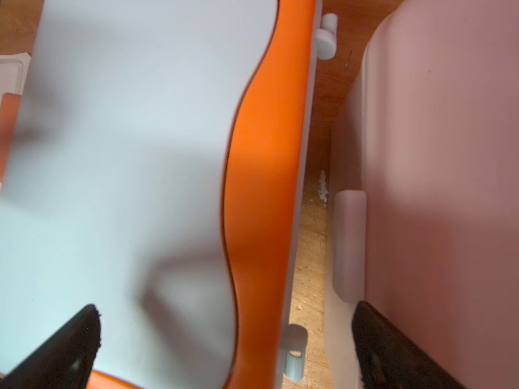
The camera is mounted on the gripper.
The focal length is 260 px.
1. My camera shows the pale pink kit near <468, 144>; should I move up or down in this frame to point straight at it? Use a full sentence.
In the wrist camera image, pointing straight at the pale pink kit near <468, 144> requires the gripper to move up.
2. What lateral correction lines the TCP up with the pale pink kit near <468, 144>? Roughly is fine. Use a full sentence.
Lining my fingers up with the pale pink kit near <468, 144> takes a sideways move of 9 centimeters to the right.
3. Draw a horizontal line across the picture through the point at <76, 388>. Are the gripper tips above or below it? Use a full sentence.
In the picture, the gripper tips are above the point at <76, 388>.
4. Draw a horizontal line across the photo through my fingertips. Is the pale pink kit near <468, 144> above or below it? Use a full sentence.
In the photo, the pale pink kit near <468, 144> is above the fingertips.
